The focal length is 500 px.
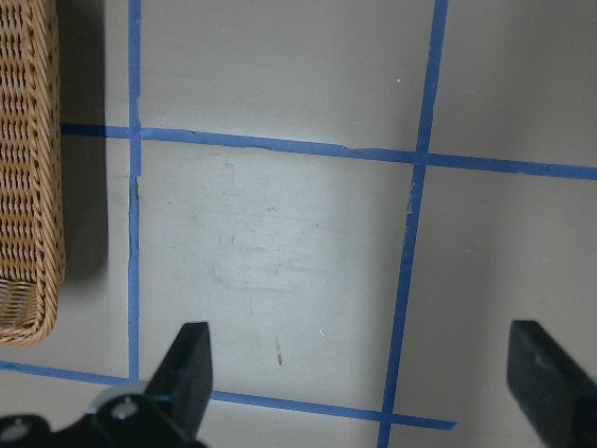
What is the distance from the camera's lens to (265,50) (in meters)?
0.390

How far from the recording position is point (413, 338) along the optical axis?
43.0 centimetres

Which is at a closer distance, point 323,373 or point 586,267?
point 586,267

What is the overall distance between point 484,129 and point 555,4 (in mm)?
102

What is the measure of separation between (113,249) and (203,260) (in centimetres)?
8.2

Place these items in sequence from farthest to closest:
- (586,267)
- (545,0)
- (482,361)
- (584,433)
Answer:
1. (482,361)
2. (586,267)
3. (545,0)
4. (584,433)

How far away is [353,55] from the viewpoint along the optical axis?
1.252 feet

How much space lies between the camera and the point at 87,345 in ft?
1.567

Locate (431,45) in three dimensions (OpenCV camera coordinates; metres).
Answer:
(0.102, -0.137, 0.371)

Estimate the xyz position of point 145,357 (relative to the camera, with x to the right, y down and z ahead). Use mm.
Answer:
(-142, 124, 472)

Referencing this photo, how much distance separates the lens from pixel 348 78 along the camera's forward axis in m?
0.386

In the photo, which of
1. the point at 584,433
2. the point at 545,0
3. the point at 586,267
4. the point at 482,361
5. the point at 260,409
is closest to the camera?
the point at 584,433

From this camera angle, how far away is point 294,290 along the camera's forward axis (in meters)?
0.435

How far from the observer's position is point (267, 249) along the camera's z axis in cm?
43.0

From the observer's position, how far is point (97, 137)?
0.427 metres

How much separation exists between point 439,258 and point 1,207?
37.0 centimetres

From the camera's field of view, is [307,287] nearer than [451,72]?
No

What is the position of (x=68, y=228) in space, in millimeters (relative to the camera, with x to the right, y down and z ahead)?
(-204, 4, 450)

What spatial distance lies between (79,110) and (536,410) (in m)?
0.412

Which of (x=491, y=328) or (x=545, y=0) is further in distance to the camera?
(x=491, y=328)

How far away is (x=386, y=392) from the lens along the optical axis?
0.446 meters

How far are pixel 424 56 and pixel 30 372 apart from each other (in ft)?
1.522

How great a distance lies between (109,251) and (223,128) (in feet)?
0.505
